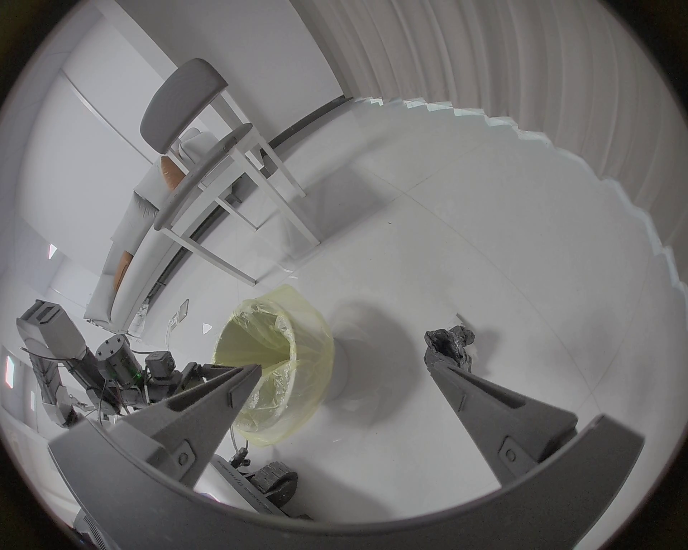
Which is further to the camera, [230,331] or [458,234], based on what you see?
[458,234]

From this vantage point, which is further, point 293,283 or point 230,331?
point 293,283

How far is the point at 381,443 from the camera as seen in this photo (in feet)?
1.055

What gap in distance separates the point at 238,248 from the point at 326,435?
987mm

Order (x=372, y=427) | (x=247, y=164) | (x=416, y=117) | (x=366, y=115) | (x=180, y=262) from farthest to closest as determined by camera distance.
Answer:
(x=180, y=262) → (x=366, y=115) → (x=416, y=117) → (x=247, y=164) → (x=372, y=427)

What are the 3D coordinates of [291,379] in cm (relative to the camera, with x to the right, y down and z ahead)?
(-7.0, 13.7, 22.3)

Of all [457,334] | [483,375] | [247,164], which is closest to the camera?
[457,334]

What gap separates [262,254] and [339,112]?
1.635m

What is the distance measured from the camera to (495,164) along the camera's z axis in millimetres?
492

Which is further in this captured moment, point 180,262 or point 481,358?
point 180,262

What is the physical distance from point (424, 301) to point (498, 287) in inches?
7.42

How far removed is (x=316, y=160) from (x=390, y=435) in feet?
4.357

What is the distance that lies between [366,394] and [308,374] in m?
0.235

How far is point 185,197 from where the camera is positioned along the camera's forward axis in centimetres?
37.5

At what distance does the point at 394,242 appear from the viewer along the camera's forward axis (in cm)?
54.3

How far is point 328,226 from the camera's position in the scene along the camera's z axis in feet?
2.305

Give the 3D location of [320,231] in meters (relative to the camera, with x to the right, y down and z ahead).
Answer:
(-0.090, -0.177, 0.712)

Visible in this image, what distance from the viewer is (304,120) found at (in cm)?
161.8

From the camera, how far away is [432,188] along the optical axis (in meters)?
0.570

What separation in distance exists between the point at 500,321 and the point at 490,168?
1.793 feet

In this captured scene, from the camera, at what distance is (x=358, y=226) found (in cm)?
63.6

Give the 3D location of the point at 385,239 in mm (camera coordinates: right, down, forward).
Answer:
(130, -113, 562)

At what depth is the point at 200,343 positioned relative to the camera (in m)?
0.765
